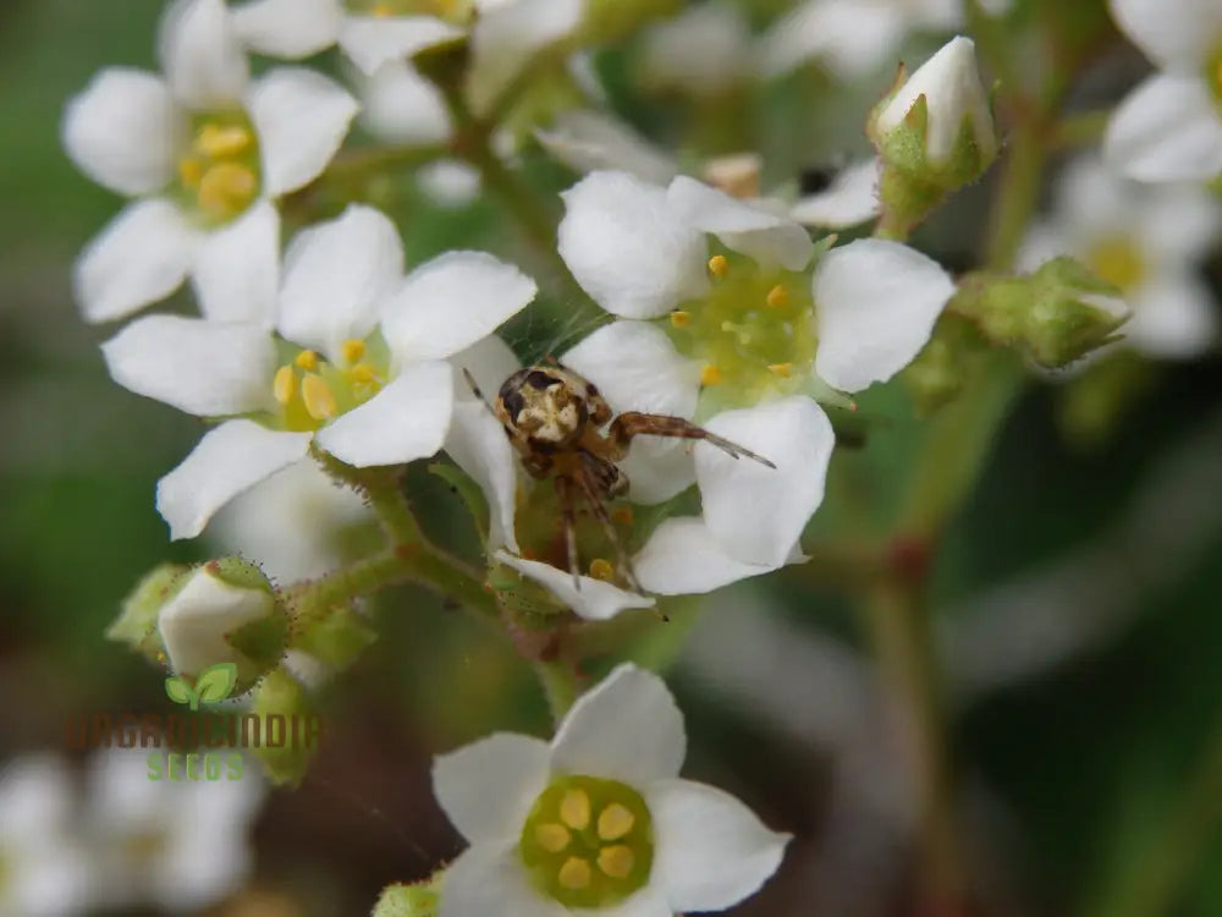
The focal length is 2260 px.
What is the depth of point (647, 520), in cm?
6.8
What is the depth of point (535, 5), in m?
0.08
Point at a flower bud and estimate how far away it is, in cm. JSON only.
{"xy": [932, 133], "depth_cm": 6.8}
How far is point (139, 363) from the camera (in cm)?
6.9
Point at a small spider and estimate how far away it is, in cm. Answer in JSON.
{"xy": [583, 444], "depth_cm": 6.5}
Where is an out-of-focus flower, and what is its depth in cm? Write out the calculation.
Location: (326, 363)
Edge pixels: (158, 484), (517, 272)
Apparent size = √((517 - 158)² + (484 - 272)²) = 417 px
Real size ≈ 1.3 cm
Distance from the camera = focal length × real size / apparent size = 2260 × 1.3 / 417 = 7.0 cm
